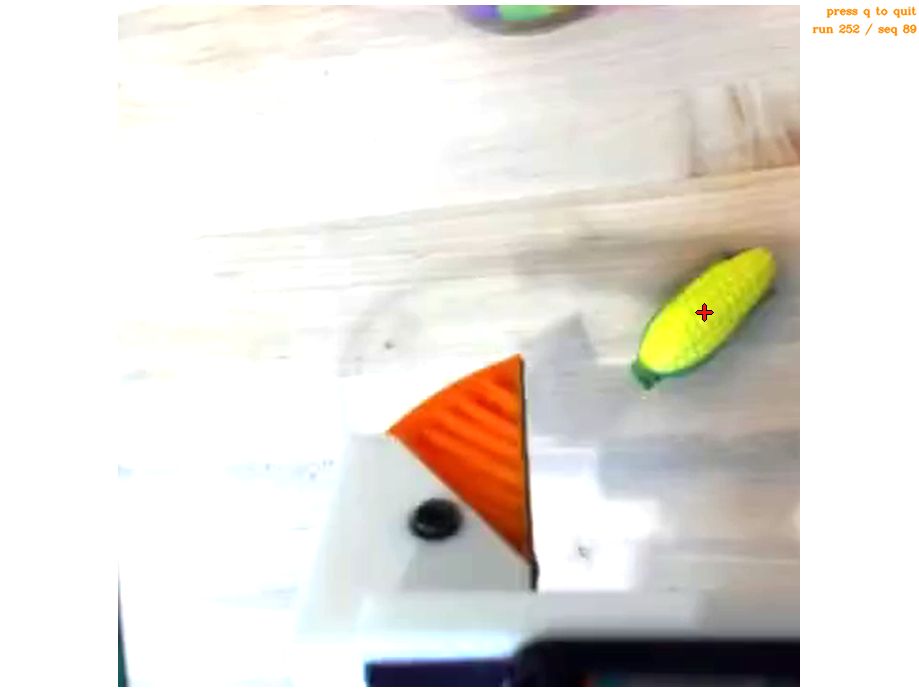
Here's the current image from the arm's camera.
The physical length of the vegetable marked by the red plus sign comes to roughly 92 millimeters.
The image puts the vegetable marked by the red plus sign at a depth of 343 millimeters.
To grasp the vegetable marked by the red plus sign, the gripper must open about 35 millimeters.
